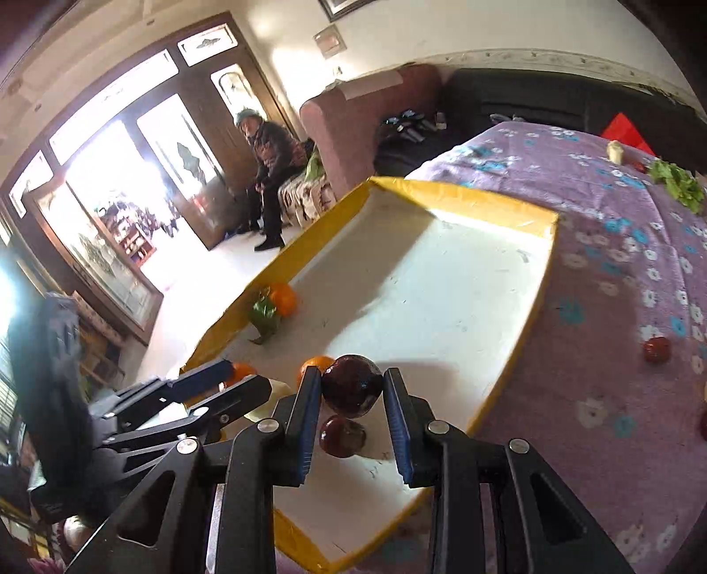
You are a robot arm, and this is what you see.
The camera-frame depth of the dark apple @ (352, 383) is 10.6cm.
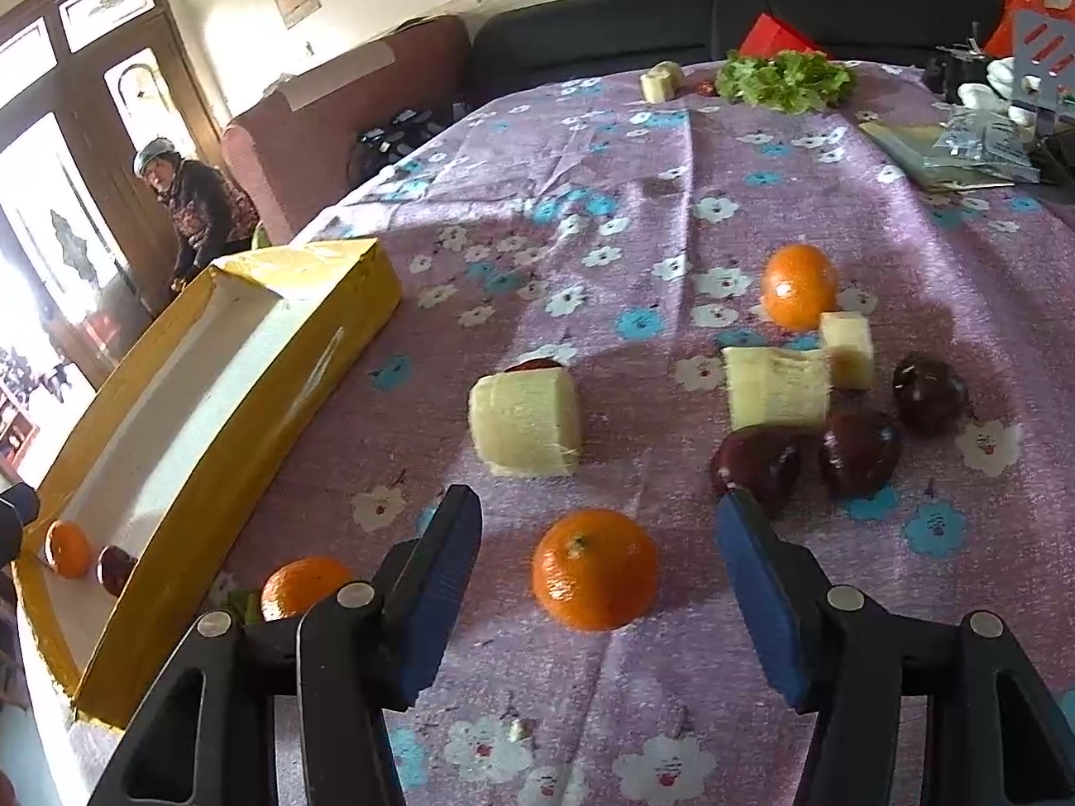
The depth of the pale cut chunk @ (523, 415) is 16.4cm.
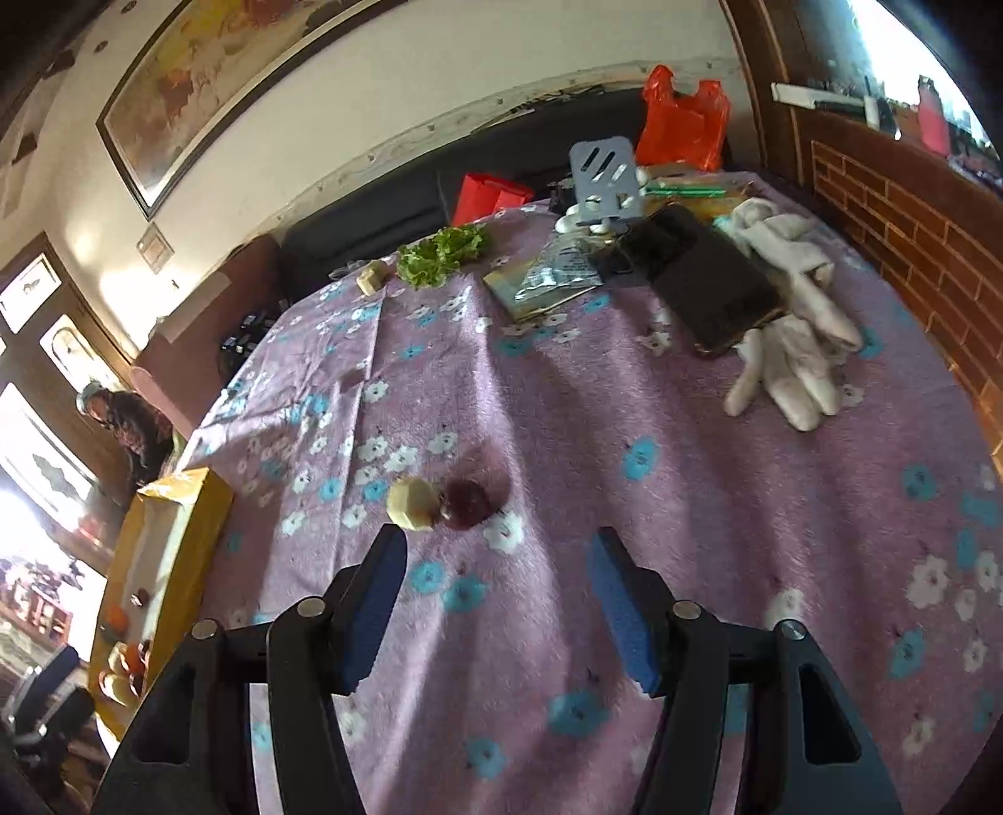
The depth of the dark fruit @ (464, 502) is 20.3cm.
